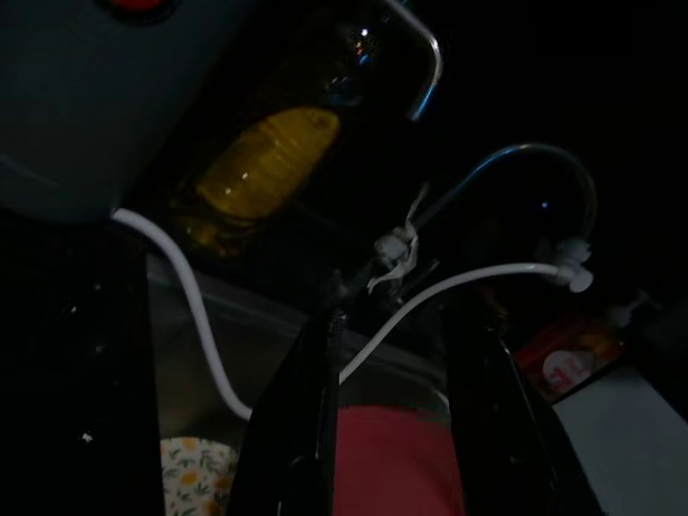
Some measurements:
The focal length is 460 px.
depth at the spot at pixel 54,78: 231 millimetres
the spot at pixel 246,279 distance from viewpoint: 433 millimetres
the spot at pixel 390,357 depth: 585 millimetres
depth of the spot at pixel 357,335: 543 millimetres
